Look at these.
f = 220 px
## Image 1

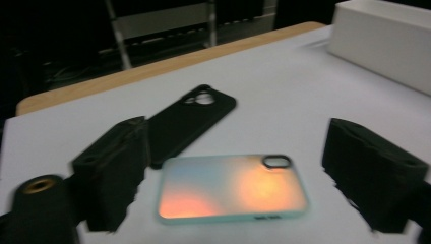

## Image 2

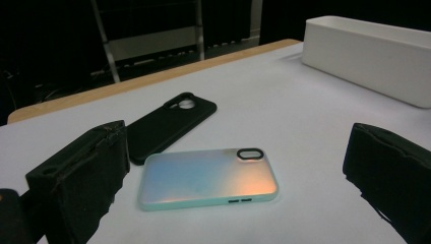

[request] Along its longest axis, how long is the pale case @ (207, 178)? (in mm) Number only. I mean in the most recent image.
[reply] 147
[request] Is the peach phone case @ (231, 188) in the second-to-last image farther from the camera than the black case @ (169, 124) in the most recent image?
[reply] no
